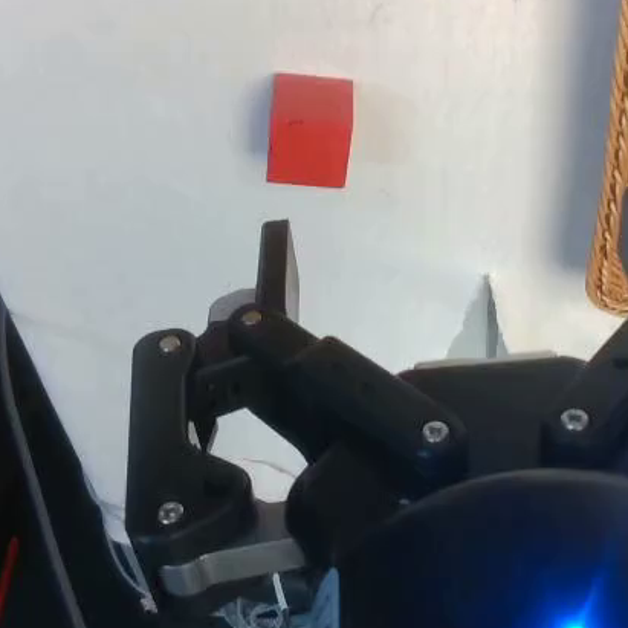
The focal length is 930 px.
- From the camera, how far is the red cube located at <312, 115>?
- approximately 0.556 metres
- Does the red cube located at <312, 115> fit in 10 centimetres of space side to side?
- yes
